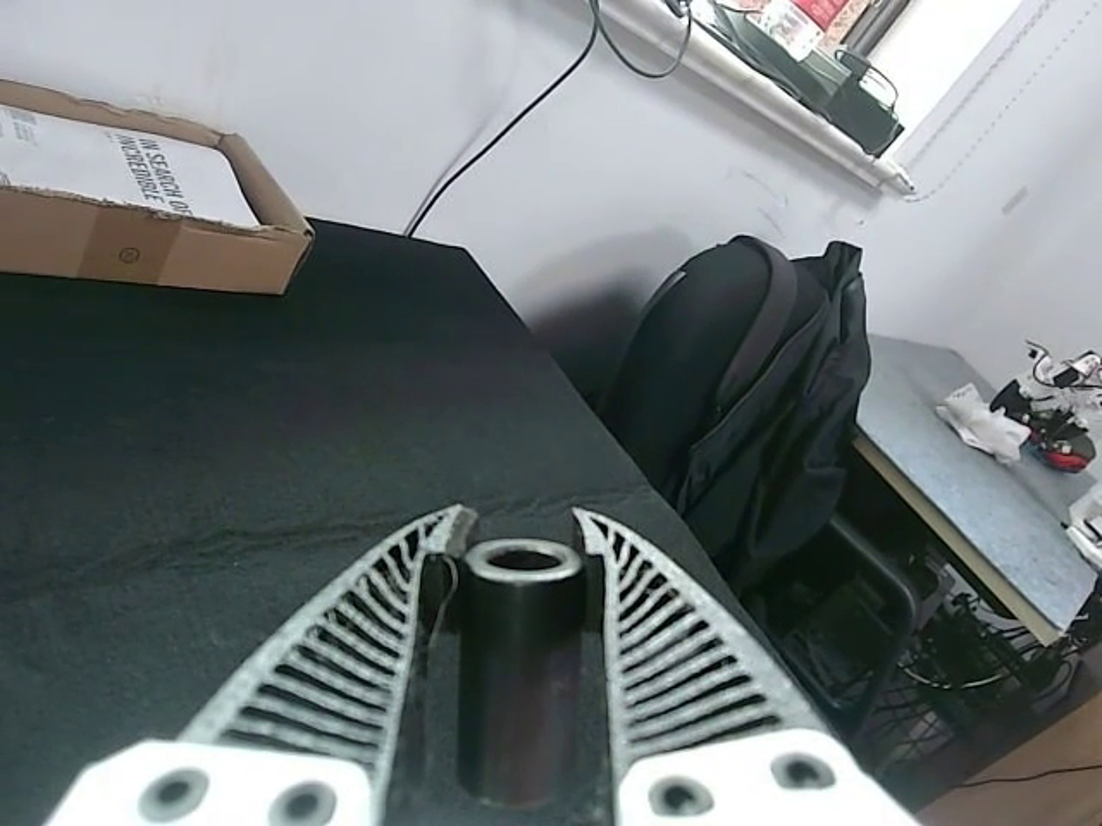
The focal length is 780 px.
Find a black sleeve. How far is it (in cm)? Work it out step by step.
Pixel: (520, 654)
Edge pixels: (459, 669), (579, 677)
Apparent size = sqrt((579 - 459)^2 + (677 - 669)^2) = 120 px
Actual size ≈ 1.9 cm
Distance = focal length * actual size / apparent size = 780 * 1.9 / 120 = 12.3 cm
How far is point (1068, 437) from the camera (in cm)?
150.3
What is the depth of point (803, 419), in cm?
100.5
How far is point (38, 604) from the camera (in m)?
0.292
